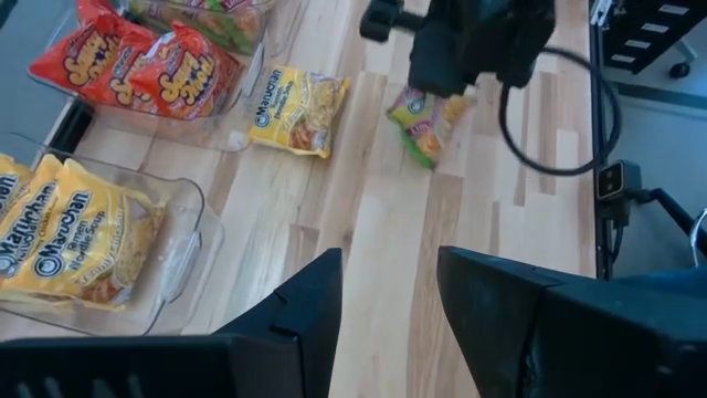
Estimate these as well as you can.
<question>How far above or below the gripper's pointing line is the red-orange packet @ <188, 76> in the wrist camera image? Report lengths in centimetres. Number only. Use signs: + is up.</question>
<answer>5.2</answer>
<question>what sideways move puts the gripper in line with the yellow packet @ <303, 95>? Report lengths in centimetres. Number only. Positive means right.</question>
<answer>-8.5</answer>
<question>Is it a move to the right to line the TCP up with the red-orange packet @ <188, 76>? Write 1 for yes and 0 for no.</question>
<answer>0</answer>
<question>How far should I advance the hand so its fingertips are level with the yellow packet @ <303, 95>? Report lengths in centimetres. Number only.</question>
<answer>41.3</answer>
